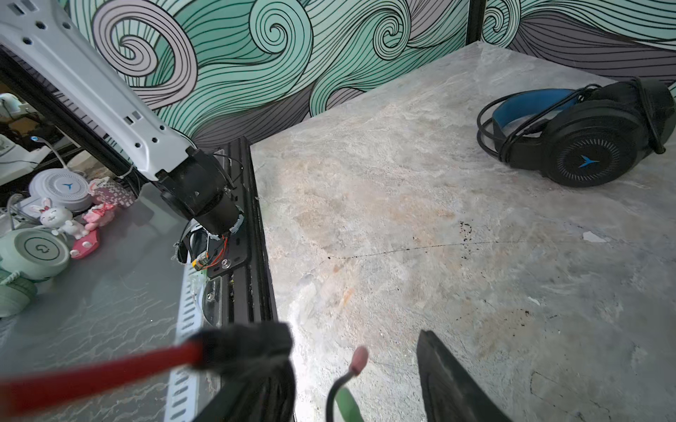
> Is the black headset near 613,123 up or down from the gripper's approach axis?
up
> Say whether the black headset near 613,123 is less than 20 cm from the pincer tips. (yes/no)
no
